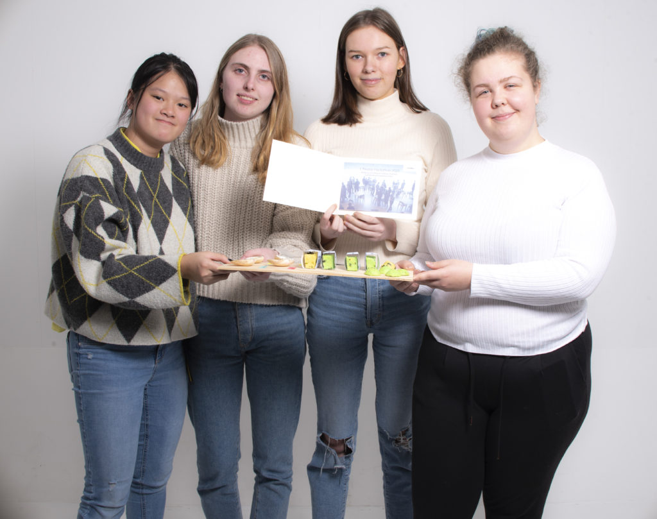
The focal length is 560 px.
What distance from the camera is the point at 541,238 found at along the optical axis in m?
1.45

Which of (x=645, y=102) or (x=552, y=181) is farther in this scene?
(x=645, y=102)

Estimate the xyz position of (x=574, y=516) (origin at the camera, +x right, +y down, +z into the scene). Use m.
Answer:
(1.27, 1.32, 2.86)

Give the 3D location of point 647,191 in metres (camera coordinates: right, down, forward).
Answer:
(1.56, -0.33, 2.73)

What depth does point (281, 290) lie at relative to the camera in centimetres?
186

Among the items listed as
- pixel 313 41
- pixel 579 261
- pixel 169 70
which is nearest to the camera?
pixel 579 261

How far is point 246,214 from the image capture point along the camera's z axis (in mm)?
1863

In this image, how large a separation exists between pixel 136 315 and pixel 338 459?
2.84 ft

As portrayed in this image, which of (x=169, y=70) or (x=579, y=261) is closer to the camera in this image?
(x=579, y=261)

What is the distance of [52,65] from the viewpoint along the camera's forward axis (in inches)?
103

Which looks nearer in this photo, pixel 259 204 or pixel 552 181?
pixel 552 181

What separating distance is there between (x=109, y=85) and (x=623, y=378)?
116 inches

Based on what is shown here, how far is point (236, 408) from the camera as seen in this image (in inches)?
76.8

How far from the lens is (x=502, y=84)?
1506mm

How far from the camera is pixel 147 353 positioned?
1713 mm

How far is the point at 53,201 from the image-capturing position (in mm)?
2723

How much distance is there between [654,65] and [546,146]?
159 centimetres

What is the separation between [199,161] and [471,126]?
138 cm

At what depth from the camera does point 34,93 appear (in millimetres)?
2631

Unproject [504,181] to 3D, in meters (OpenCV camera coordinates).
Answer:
(0.48, -0.21, 1.53)

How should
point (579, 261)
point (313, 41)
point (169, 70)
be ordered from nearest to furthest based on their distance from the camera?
1. point (579, 261)
2. point (169, 70)
3. point (313, 41)

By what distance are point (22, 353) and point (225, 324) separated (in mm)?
1601

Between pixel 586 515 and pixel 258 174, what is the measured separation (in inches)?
96.6
